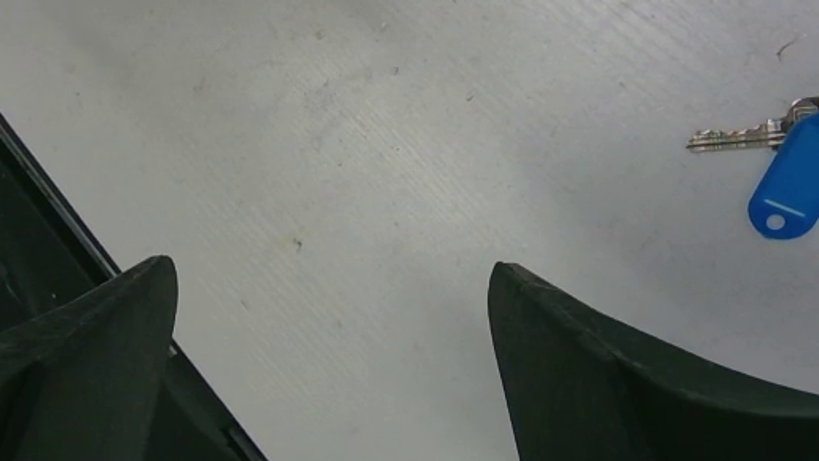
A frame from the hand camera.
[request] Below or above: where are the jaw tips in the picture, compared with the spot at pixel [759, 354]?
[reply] above
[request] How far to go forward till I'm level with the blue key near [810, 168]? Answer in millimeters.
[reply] 70
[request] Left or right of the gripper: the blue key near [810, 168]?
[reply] right
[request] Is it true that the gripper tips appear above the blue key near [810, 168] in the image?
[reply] no
